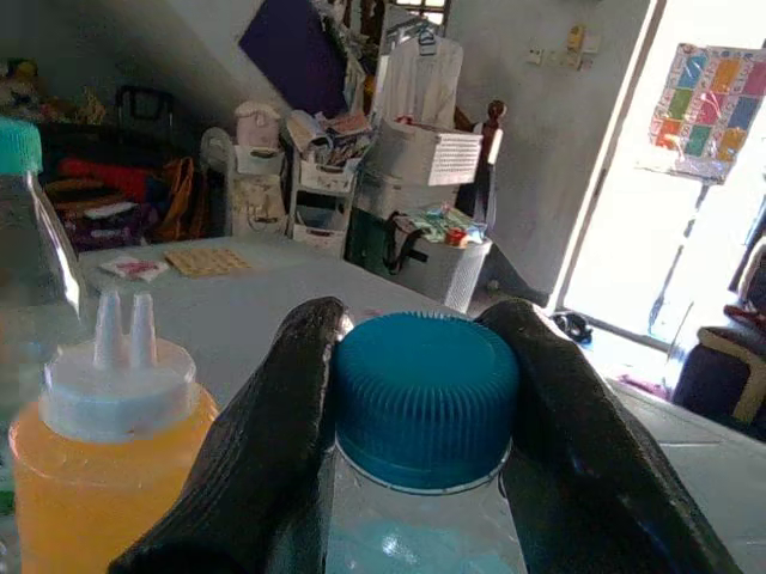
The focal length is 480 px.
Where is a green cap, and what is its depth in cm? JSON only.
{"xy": [19, 136], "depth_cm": 17.1}
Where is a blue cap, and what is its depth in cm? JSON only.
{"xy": [426, 385], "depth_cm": 7.0}
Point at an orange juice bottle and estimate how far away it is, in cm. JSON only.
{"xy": [104, 449], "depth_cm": 11.8}
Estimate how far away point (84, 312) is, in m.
0.196
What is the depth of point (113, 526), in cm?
12.2
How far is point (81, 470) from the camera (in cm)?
11.8
